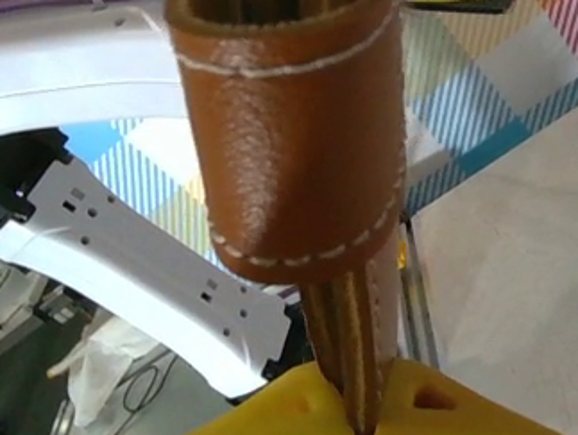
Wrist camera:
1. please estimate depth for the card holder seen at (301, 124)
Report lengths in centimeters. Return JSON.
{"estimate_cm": 6}
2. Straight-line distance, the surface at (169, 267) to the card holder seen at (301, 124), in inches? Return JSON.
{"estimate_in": 17}
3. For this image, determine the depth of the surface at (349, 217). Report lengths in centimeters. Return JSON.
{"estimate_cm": 6}
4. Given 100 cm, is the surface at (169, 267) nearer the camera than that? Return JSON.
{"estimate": true}
